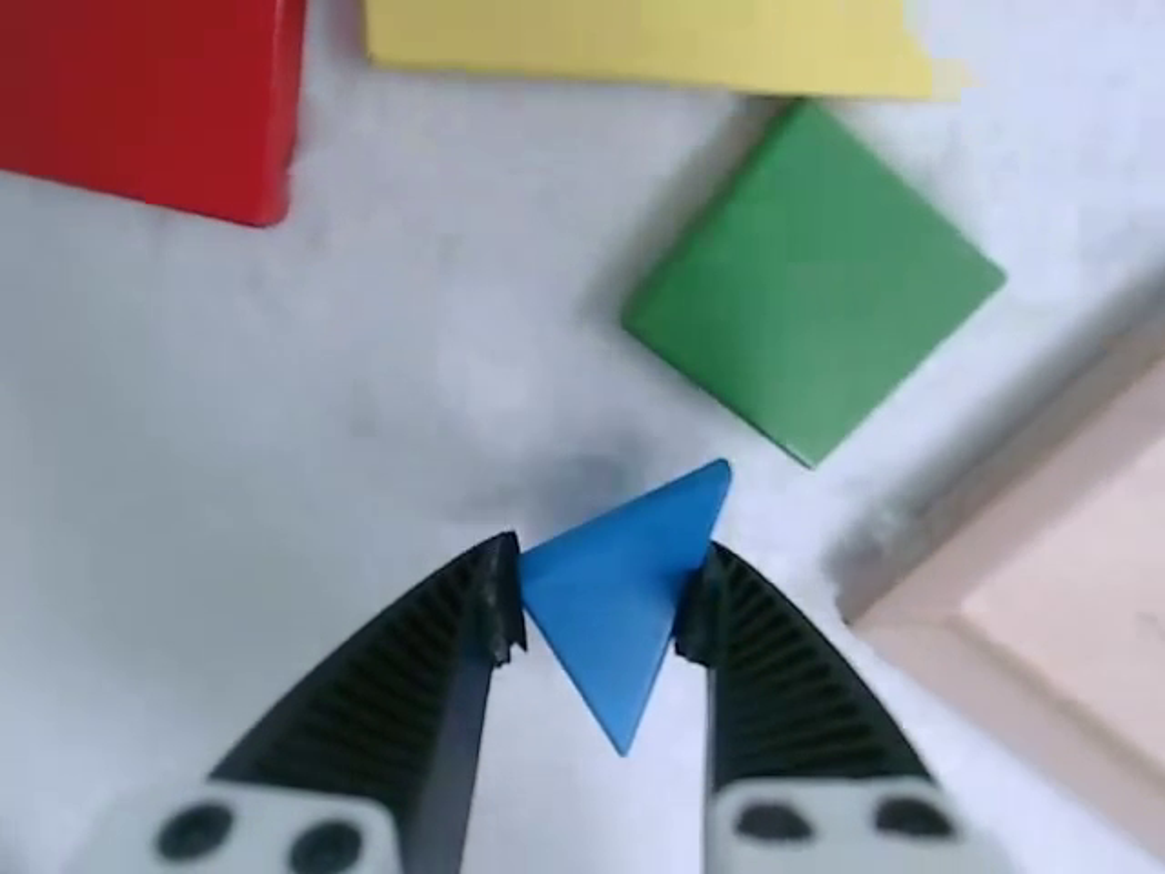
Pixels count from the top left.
[request] For my lab report, what is the width of the green square located at [812, 303]?
A. 3.7 cm
B. 0.9 cm
C. 1.8 cm
[reply] A
[request] Which of these two is further from the camera: the green square located at [812, 303], the tray located at [1022, 599]?
A. the tray
B. the green square
[reply] A
[request] The small blue triangle located at [619, 603] is how far from the camera?
A. 24.4 cm
B. 5.7 cm
C. 50.3 cm
D. 11.8 cm
[reply] D
[request] Could you estimate how far the red triangle located at [146, 91] is from the camera?
A. 9.7 cm
B. 22.3 cm
C. 14.7 cm
[reply] A
